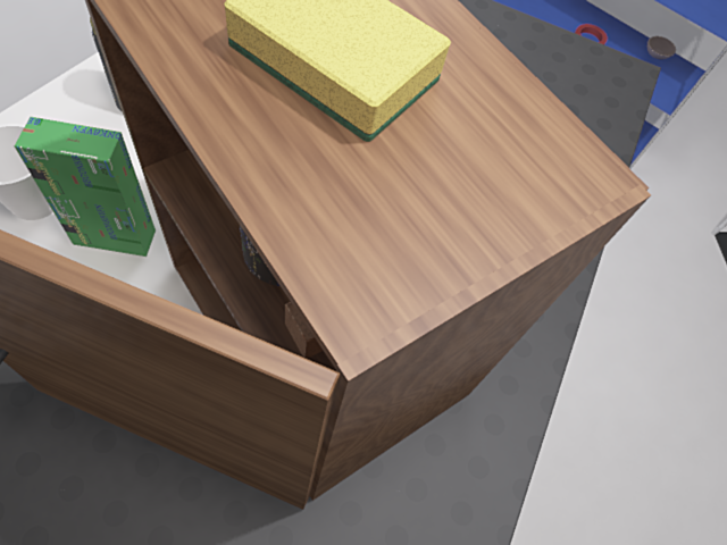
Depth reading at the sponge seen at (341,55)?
33.1 cm
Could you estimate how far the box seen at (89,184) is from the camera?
60.5 cm
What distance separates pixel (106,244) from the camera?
71.3 cm
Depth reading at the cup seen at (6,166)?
72.1 cm
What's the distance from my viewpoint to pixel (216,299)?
70.2 cm
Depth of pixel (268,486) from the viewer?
56.6 cm
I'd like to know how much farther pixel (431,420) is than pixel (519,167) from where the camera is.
32.2 cm
